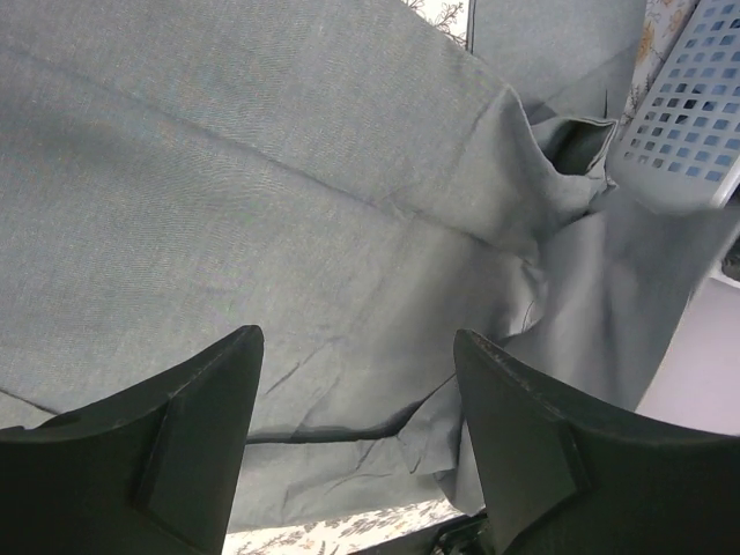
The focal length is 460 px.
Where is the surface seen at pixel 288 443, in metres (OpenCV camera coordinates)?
(-0.052, 0.115, 0.323)

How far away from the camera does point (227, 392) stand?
0.372 ft

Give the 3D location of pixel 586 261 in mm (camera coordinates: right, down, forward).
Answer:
(153, -13, 305)

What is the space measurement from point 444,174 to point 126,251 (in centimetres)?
18.5

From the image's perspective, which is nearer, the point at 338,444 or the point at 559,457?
the point at 559,457

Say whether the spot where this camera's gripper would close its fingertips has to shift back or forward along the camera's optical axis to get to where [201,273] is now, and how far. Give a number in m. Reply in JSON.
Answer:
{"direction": "forward", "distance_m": 0.078}

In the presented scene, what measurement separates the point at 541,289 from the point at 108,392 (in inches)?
13.63

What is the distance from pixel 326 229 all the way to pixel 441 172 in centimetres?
8.3

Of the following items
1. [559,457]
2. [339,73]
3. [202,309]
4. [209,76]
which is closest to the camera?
[559,457]

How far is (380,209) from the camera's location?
0.884 ft

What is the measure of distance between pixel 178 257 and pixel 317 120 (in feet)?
0.310

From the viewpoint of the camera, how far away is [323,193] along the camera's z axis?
0.797 feet

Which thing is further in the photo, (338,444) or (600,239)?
(338,444)

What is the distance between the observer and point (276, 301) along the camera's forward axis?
0.261 m

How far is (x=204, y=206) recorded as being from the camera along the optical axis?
212mm

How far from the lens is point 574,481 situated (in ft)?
0.218

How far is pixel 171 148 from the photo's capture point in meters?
0.192

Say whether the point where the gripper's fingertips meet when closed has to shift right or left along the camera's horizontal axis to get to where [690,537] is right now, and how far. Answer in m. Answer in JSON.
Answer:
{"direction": "right", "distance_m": 0.037}

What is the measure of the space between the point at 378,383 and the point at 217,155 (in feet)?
0.686

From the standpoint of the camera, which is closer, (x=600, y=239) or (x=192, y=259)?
(x=192, y=259)

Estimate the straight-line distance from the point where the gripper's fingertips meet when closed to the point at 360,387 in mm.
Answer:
195

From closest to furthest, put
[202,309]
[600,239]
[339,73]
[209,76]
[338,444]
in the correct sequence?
[209,76] < [339,73] < [202,309] < [600,239] < [338,444]

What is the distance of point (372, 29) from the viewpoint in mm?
214

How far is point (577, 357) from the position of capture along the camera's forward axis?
30.2cm

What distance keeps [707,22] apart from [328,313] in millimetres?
331

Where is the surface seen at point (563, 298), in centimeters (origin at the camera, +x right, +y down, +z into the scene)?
(13.9, 1.2, 30.9)

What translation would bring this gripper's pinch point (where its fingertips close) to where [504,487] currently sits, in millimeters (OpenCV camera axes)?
(33, 27, -51)
